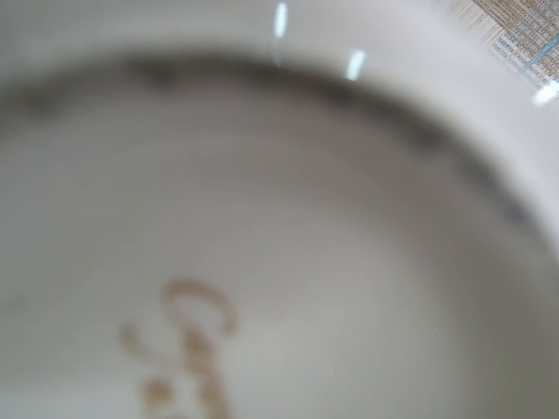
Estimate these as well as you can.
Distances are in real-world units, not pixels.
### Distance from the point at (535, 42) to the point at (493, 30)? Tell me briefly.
It's about 84 mm.

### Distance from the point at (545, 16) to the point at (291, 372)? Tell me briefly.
It's about 865 mm.

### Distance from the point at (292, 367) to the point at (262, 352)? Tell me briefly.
It's about 9 mm.

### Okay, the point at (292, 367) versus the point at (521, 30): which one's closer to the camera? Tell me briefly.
It looks like the point at (292, 367) is nearer.

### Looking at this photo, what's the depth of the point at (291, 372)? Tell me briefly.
Estimated at 73 mm.

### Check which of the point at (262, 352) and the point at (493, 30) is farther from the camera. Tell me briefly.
Probably the point at (493, 30).

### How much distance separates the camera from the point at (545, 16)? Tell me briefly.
The point at (545, 16) sits about 587 mm away.

